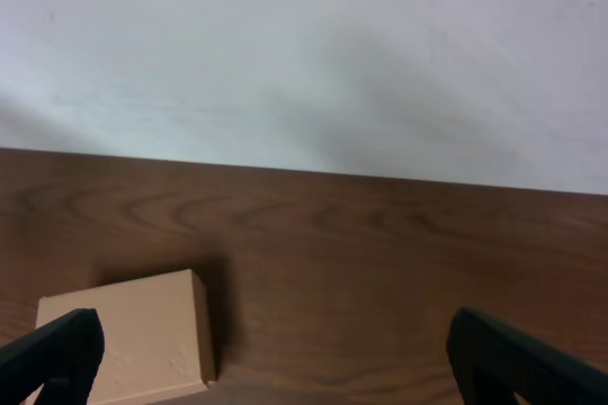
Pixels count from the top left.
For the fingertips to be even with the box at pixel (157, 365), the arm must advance 22.8 cm.
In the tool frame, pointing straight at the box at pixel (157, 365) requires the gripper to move down.
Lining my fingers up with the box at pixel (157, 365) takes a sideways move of 13.4 cm to the left.
